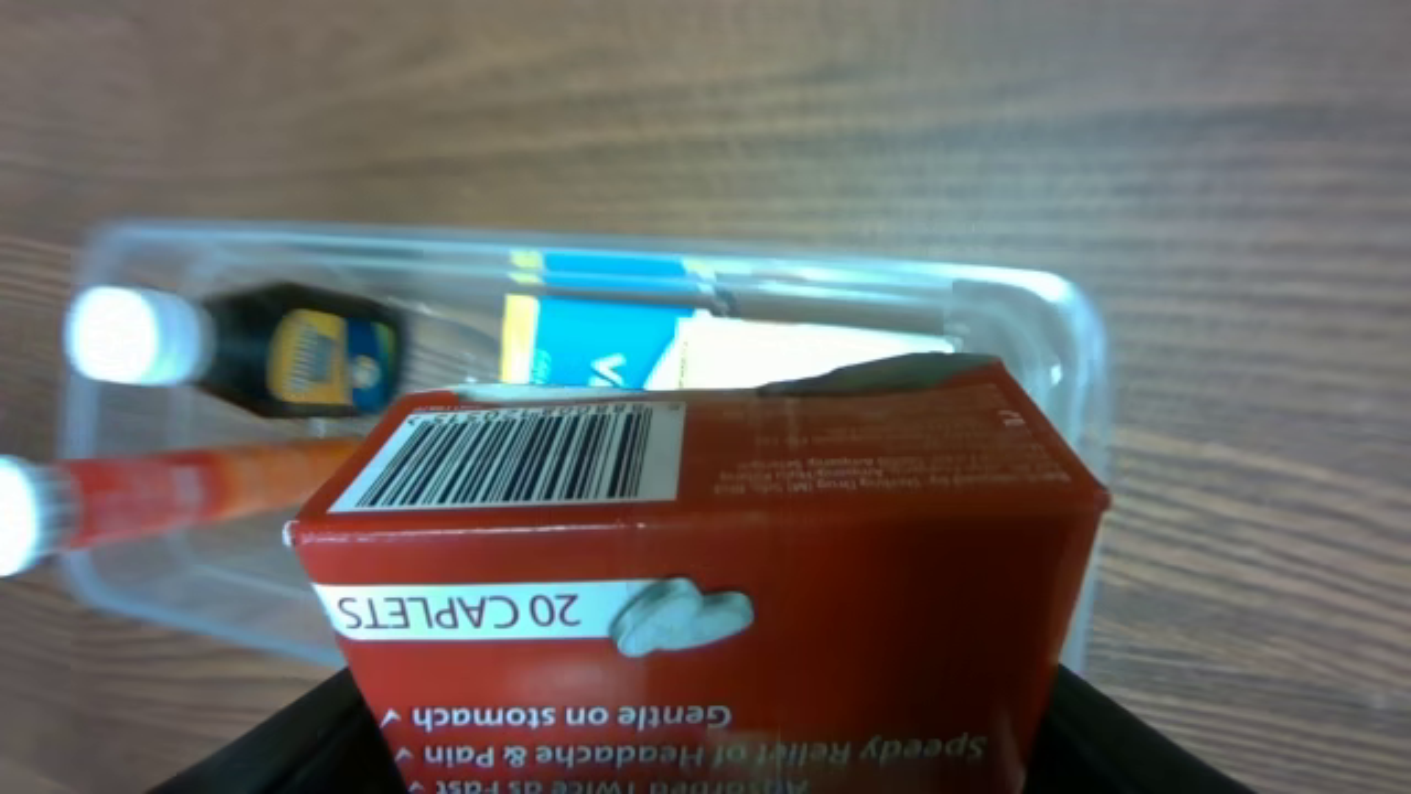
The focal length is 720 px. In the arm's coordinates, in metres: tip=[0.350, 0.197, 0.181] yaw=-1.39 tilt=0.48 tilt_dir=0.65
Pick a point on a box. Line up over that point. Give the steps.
Box: at (688, 592)
Going straight down, the gripper lands at: (697, 656)
Gap right in the image ≈ 0.009 m
Gap up in the image ≈ 0.019 m
Image right, in the arm's axes = (cos(yaw), sin(yaw)) = (cos(-1.39), sin(-1.39)) = (0.180, -0.984)
Image up, in the arm's axes = (-sin(yaw), cos(yaw)) = (0.984, 0.180)
Move = gap right × image right + gap up × image up = 0.009 × (0.180, -0.984) + 0.019 × (0.984, 0.180) = (0.020, -0.005) m
New position = tip + move = (0.350, 0.197) + (0.020, -0.005) = (0.370, 0.192) m
Length of the move = √(0.020² + (-0.005)²) = 0.021 m
Lined up to begin with (within 0.02 m)? 0.021 ≥ 0.02, so no
